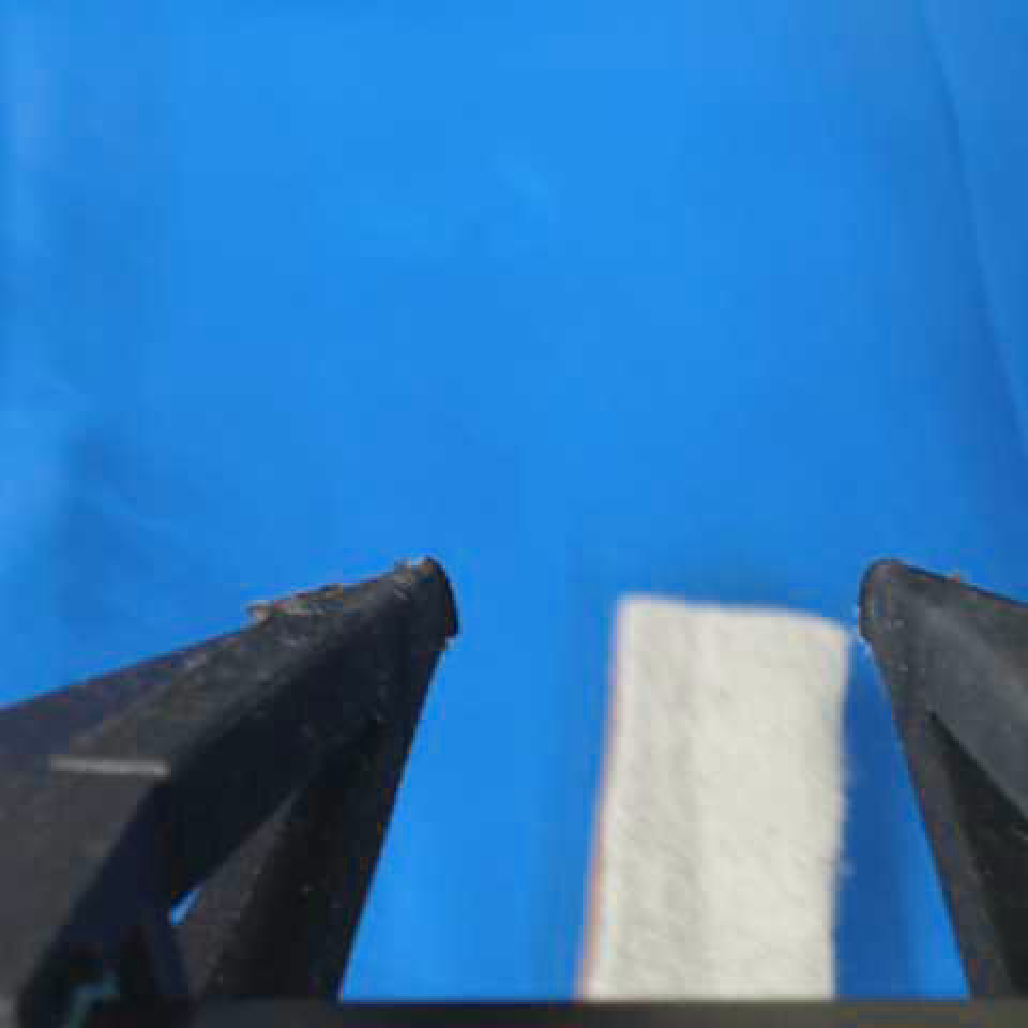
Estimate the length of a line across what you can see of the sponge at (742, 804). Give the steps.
Actual size ≈ 5.6 cm
Edge pixels: (602, 796), (844, 811)
Size in the image = √((844 − 602)² + (811 − 796)²) = 242 px
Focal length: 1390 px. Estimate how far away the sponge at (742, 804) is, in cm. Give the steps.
Distance = focal length × actual size ÷ size in the image = 1390 × 5.6 ÷ 242 = 32.2 cm
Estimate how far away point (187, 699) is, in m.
0.098
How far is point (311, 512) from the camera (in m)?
0.374
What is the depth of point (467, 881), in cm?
33.5
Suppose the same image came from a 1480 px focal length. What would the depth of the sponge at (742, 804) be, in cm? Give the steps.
Distance = focal length × actual size ÷ size in the image = 1480 × 5.6 ÷ 242 = 34.2 cm
